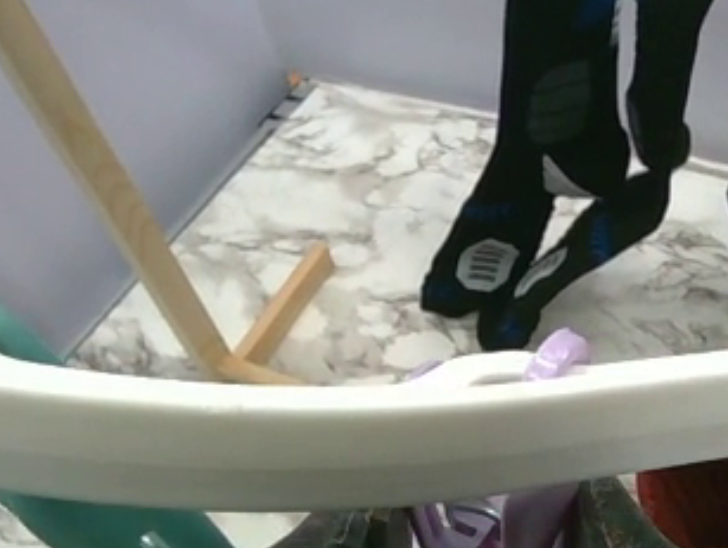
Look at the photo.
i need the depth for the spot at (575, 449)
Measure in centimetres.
10.2 centimetres

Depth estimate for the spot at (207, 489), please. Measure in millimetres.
95 millimetres

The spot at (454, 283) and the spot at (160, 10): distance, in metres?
0.369 metres

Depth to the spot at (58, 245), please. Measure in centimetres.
81.5 centimetres

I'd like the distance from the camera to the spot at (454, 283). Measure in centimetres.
67.6 centimetres

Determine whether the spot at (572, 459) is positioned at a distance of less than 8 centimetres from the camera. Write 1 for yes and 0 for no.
0

